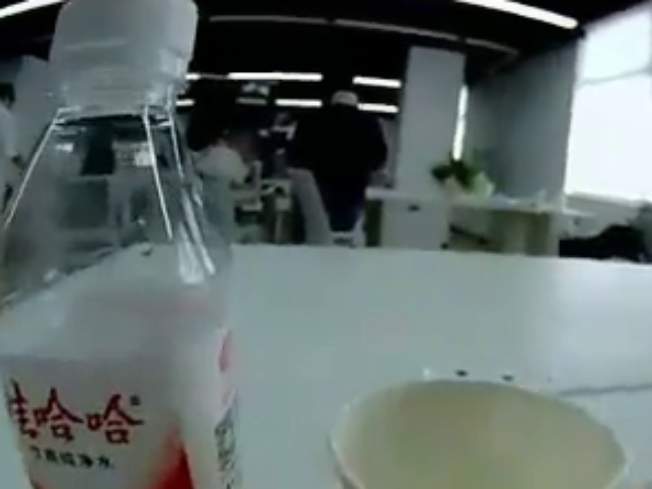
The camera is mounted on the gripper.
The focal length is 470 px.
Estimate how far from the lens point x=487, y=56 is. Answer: Approx. 224.1in
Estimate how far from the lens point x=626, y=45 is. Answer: Approx. 125.6in
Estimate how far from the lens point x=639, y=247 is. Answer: Approx. 82.5in
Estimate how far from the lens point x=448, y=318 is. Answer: Approx. 18.0in
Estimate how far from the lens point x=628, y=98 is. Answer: Approx. 124.6in
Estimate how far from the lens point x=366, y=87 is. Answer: Approx. 225.3in
